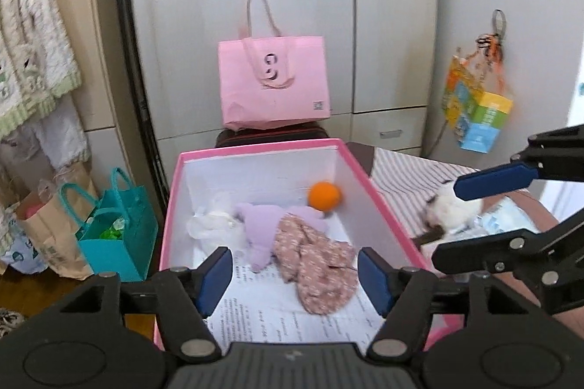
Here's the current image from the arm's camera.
(1) Does the orange ball measure wider than 2.5 centimeters across? If it isn't there, say skip.
Solution: Yep.
(2) Give the pixel coordinates of the pink box. If it isn't there, say skip.
Solution: x=262, y=146
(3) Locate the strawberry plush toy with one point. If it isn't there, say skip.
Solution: skip
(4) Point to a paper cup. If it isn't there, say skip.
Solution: skip
(5) Where in the image do you see a floral cloth, and how far from the camera (in centimeters)? If it isn't there, say skip.
Solution: x=319, y=264, 31 centimeters
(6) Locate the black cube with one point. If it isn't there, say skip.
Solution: skip
